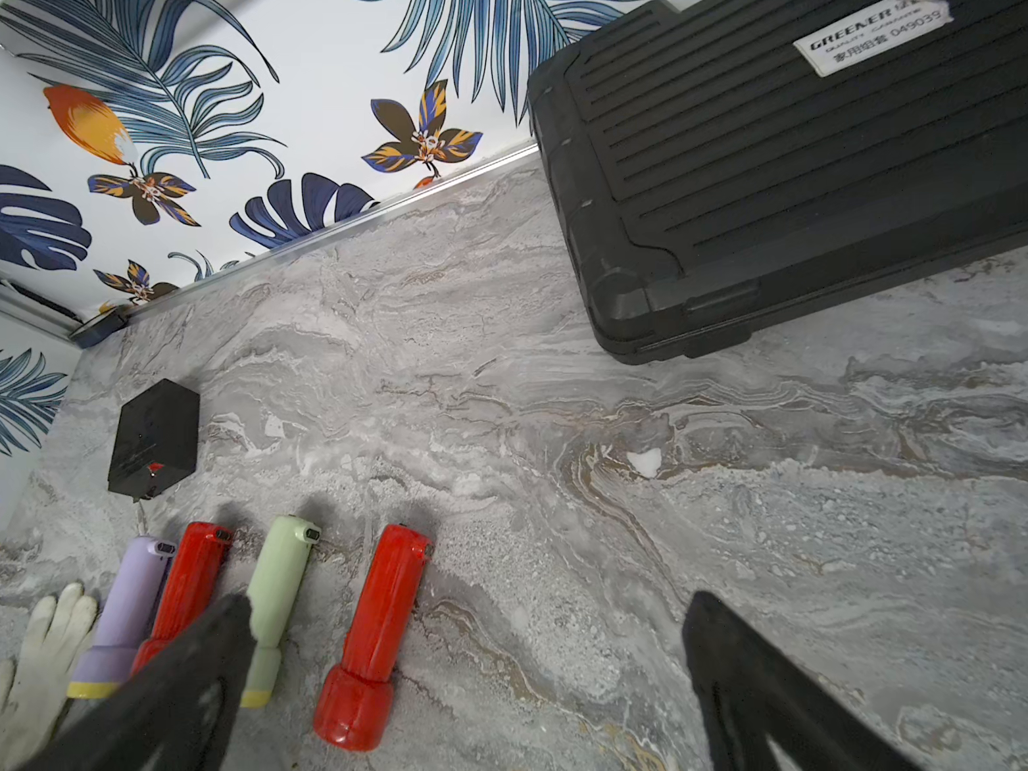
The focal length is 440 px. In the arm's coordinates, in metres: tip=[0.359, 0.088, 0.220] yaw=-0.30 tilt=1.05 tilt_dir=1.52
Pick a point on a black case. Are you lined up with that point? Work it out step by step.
Black case: at (816, 174)
Going straight down, the gripper lands at: (613, 640)
Offset right in the image ≈ 0.154 m
Offset up in the image ≈ 0.209 m
Image right, in the arm's axes = (cos(yaw), sin(yaw)) = (cos(-0.30), sin(-0.30)) = (0.955, -0.296)
Image up, in the arm's axes = (-sin(yaw), cos(yaw)) = (0.296, 0.955)
Move = offset right × image right + offset up × image up = 0.154 × (0.955, -0.296) + 0.209 × (0.296, 0.955) = (0.209, 0.154) m
Target = tip + move = (0.359, 0.088) + (0.209, 0.154) = (0.568, 0.242) m
Distance to move = √(0.209² + 0.154²) = 0.260 m
Lined up (within 0.02 m)? 0.260 ≥ 0.02, so no
